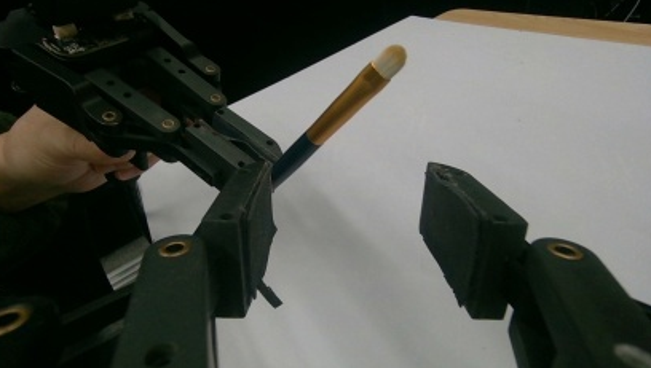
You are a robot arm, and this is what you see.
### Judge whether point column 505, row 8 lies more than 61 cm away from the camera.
Yes.

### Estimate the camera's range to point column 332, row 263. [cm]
~24.3 cm.

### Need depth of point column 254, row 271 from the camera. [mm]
~82 mm.

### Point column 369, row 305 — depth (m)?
~0.212 m.

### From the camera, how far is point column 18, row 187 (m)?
~0.209 m.

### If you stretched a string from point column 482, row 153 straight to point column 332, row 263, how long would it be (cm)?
~15.5 cm.

